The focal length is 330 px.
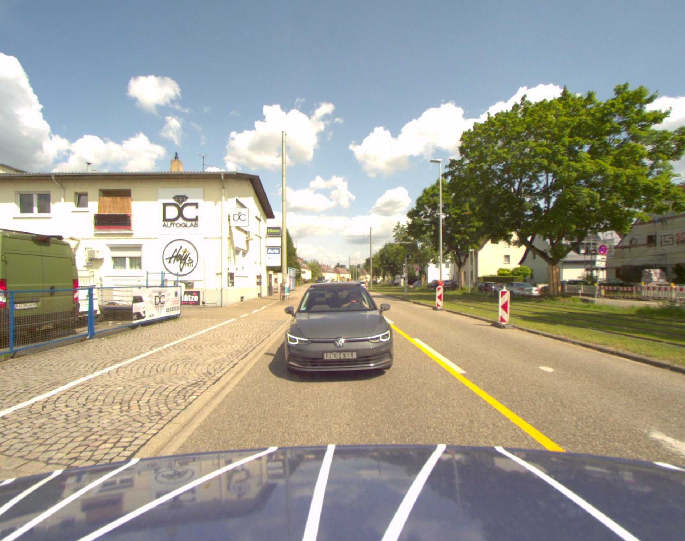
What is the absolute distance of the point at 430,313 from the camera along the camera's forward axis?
1640 centimetres

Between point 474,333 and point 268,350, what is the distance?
20.1 ft

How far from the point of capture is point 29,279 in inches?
279

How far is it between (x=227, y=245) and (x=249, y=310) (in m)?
3.89

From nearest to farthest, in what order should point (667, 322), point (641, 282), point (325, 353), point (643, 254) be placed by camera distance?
point (325, 353) → point (667, 322) → point (641, 282) → point (643, 254)

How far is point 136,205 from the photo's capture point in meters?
17.6

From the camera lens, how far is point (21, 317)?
6.86m

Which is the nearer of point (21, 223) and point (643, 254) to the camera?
point (21, 223)

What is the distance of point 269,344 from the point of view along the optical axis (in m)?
8.39

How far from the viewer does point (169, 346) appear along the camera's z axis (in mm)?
7758

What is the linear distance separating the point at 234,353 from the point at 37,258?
16.8 ft

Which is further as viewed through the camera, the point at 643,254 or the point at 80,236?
the point at 643,254

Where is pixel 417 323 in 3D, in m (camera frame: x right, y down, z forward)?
(2.71, 1.96, 12.02)

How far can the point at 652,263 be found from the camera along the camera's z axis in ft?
102

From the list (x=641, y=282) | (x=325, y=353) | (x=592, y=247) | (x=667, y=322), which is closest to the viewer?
(x=325, y=353)

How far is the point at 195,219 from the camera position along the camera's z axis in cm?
1768

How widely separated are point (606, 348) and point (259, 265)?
22086 mm

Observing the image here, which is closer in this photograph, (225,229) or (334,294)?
(334,294)

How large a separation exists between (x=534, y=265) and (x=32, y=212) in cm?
5453

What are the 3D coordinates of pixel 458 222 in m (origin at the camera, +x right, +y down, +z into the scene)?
(13.06, -5.34, 37.95)

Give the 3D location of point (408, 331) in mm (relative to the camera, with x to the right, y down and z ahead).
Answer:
(1996, 1881, 10074)

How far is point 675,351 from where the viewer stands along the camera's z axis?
7.69 metres

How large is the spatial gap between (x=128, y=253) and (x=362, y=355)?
59.1 feet
